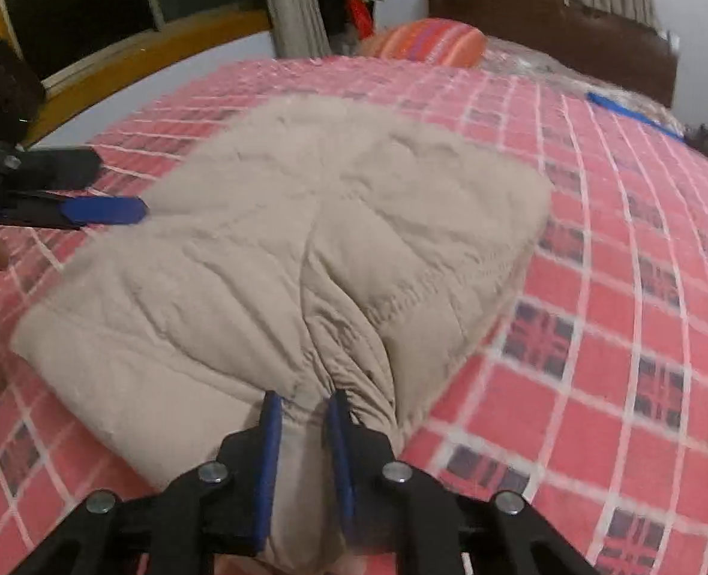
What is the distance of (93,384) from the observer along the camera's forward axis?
0.128 metres

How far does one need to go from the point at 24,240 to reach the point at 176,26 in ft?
5.700

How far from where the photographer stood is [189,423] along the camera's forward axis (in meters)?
0.119

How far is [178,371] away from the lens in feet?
0.440

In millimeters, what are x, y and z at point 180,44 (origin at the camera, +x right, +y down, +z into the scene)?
(-828, -1278, 1432)

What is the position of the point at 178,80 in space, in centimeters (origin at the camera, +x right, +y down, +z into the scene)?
(-84.2, -107.6, 150.2)

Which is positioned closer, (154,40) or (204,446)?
(204,446)

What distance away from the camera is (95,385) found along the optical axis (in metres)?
0.128

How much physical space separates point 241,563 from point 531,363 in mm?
205

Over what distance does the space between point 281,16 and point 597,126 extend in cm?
200.6

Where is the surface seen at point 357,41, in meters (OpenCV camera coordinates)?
(0.085, -1.759, 2.208)

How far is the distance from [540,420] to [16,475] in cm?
36.7

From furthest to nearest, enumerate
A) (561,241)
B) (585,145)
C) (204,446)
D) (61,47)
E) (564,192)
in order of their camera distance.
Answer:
(61,47) → (585,145) → (564,192) → (561,241) → (204,446)

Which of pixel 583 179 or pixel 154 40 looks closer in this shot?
pixel 583 179

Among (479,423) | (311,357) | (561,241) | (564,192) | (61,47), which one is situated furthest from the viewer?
(61,47)

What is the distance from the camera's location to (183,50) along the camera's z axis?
4.786 feet

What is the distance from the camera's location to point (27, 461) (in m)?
0.168

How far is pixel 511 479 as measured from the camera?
0.167 metres

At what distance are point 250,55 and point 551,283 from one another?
2.196m

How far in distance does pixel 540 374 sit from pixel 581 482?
0.074 m

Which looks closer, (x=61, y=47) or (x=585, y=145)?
(x=585, y=145)

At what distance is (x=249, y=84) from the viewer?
712 mm

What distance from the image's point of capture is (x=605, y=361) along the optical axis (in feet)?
0.684
